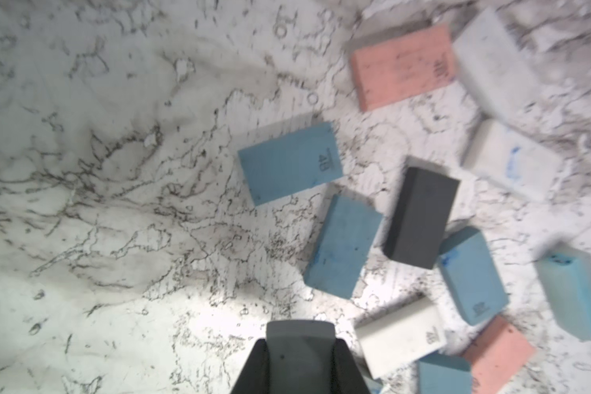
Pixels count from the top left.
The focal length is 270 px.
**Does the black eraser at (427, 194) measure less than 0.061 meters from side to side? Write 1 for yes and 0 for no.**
1

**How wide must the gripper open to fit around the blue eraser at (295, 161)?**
about 0.024 meters

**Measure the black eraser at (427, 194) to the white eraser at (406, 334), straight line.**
about 0.067 meters

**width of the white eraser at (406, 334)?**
about 0.026 meters

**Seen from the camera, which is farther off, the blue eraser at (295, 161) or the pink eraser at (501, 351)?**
the pink eraser

